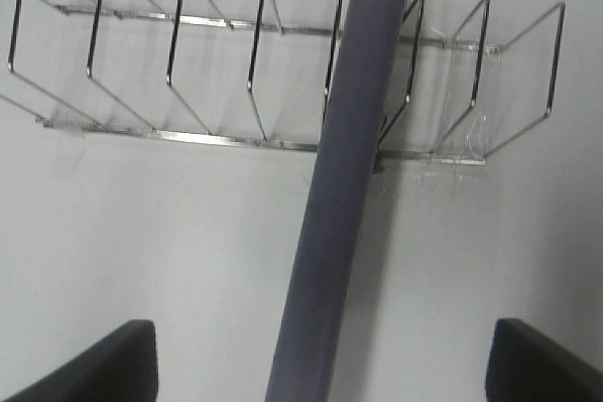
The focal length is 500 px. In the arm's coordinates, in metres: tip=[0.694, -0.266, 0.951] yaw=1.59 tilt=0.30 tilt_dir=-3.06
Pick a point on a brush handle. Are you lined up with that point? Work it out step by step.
Brush handle: pixel (333, 242)
Where the gripper would land: (322, 274)
Error right in the picture: about 0.005 m
Error up in the picture: about 0.015 m
Picture right, in the arm's axes = (cos(yaw), sin(yaw)) = (cos(1.59), sin(1.59)) = (-0.019, 1.000)
Picture up, in the arm's axes = (-sin(yaw), cos(yaw)) = (-1.000, -0.019)
Move = error right * picture right + error up * picture up = 0.005 * (-0.019, 1.000) + 0.015 * (-1.000, -0.019) = (-0.015, 0.005) m
Goal = tip + move = (0.694, -0.266) + (-0.015, 0.005) = (0.679, -0.261) m
Distance to move = sqrt((-0.015)^2 + 0.005^2) = 0.016 m
Lined up (within 0.02 m)? 0.016 < 0.02, so yes
